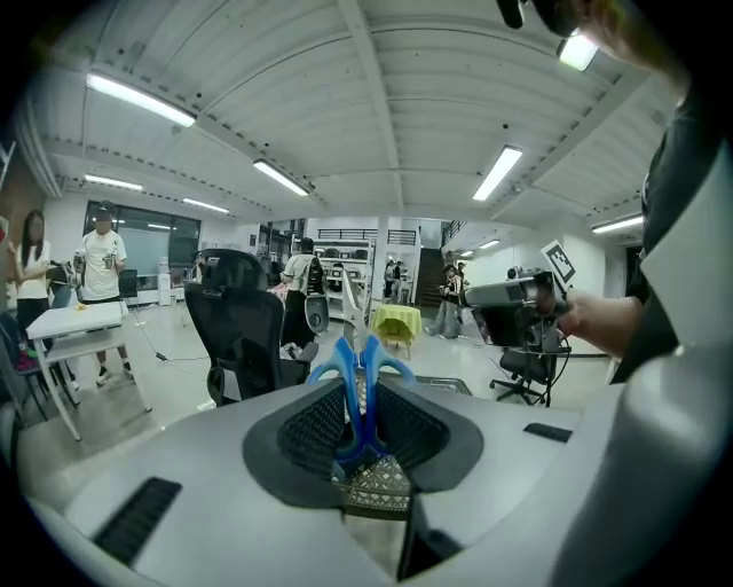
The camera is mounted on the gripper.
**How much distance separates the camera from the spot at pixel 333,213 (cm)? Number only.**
396

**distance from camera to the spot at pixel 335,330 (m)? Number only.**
3.21

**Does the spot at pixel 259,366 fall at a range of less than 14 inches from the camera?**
No.

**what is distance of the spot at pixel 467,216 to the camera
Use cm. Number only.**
321

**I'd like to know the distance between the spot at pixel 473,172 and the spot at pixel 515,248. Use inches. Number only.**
114

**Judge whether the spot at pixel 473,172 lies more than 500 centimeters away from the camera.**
No.

